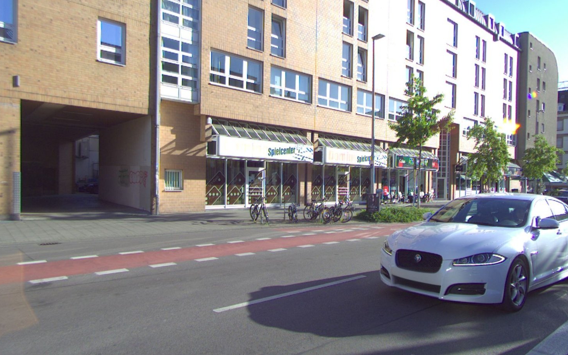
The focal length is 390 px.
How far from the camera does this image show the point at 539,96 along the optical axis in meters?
49.9

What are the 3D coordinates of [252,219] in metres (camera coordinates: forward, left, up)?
(16.74, 1.39, -1.75)

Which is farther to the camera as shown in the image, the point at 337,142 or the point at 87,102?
the point at 337,142

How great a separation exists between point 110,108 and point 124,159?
449 cm

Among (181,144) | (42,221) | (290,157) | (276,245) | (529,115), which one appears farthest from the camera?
(529,115)

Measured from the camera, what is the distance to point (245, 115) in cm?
2057

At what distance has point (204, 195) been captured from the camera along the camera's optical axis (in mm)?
19708

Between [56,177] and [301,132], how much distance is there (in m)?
19.2

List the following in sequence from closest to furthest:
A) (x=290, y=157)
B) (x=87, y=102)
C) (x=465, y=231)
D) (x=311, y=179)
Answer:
(x=465, y=231), (x=87, y=102), (x=290, y=157), (x=311, y=179)

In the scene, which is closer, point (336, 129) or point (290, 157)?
point (290, 157)

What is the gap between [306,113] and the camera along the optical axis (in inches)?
928

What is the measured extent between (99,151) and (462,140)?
31.6m

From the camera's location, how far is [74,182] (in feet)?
100

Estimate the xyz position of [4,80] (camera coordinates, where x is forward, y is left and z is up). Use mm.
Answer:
(13639, 10006, 3343)

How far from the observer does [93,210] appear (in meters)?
16.5

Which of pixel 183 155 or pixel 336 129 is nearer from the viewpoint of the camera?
pixel 183 155

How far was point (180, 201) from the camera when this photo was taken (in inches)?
743

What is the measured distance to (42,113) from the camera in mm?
17794

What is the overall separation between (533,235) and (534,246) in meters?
0.25

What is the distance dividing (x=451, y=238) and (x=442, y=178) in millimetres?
36405

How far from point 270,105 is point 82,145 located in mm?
22259

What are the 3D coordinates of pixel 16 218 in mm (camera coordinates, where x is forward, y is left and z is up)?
(13782, 9716, -1431)

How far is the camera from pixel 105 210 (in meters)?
16.7
